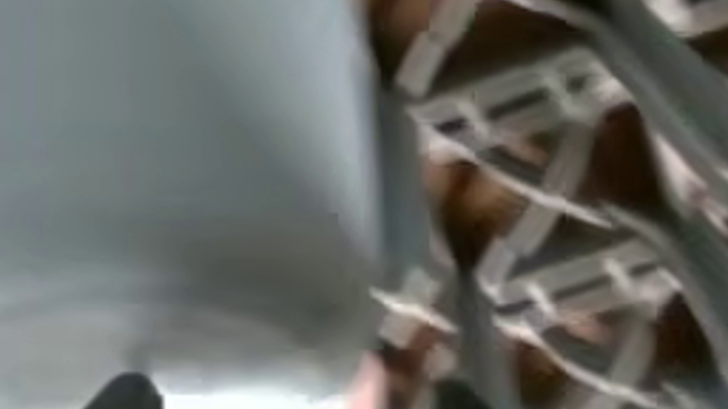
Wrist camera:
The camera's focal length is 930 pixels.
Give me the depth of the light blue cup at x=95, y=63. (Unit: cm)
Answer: 10.4 centimetres
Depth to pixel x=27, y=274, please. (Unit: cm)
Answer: 9.7 centimetres
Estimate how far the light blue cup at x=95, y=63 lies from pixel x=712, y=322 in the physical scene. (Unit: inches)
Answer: 5.6 inches
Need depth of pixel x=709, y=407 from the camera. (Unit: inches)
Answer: 9.6 inches
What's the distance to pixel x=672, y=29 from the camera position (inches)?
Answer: 7.2 inches
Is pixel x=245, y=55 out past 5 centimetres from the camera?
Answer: yes
